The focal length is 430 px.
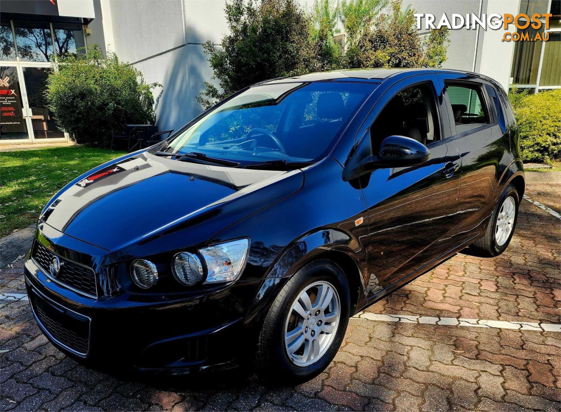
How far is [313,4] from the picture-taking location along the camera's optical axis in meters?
11.7

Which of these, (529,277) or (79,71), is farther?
(79,71)

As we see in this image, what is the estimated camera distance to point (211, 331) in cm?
212

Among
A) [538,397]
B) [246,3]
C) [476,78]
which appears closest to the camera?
[538,397]

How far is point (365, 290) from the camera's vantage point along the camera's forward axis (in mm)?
2865

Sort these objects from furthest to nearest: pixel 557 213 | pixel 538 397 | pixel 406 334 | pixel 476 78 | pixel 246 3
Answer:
pixel 246 3 > pixel 557 213 > pixel 476 78 > pixel 406 334 > pixel 538 397

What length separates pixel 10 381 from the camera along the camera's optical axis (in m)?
2.72

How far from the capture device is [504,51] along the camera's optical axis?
9.62m

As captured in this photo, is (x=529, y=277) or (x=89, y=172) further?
(x=529, y=277)

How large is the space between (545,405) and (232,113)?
3014 mm

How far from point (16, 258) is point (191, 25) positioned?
27.1 ft

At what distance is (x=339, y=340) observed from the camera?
9.07 ft

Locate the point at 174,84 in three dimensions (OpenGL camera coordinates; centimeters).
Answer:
(-299, 341, -1220)

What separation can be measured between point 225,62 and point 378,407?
25.3ft

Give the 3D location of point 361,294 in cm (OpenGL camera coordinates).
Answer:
(53, -58, -283)

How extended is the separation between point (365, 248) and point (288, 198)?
67cm

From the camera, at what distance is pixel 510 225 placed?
473 centimetres

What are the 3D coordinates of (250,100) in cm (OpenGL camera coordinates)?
(-26, 91, -377)

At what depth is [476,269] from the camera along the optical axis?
14.4 ft

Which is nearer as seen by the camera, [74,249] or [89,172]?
[74,249]

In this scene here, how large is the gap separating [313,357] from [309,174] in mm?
1104

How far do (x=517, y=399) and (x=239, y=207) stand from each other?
1.98m

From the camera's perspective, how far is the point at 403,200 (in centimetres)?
297
